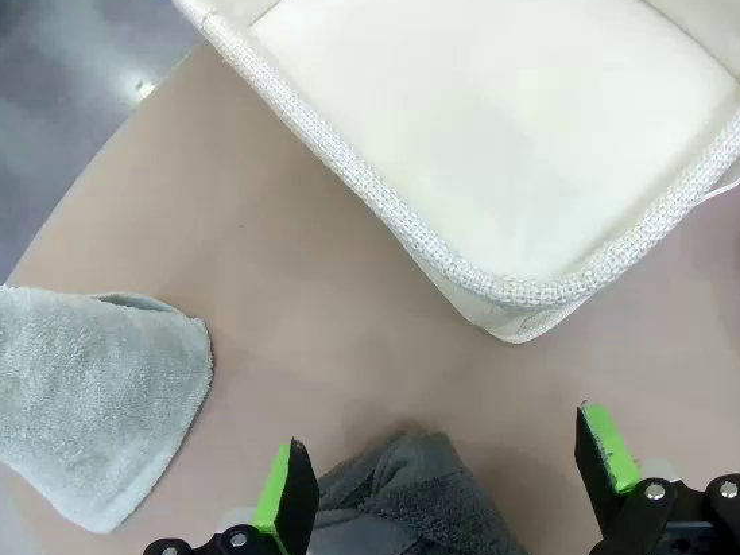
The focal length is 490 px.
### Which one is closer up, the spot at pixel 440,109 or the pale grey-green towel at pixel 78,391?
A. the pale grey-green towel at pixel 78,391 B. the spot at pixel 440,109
A. the pale grey-green towel at pixel 78,391

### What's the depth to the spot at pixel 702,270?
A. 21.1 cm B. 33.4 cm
A. 21.1 cm

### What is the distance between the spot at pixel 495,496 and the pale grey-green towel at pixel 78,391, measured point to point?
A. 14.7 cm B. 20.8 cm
B. 20.8 cm

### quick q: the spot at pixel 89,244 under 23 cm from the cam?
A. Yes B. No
B. No

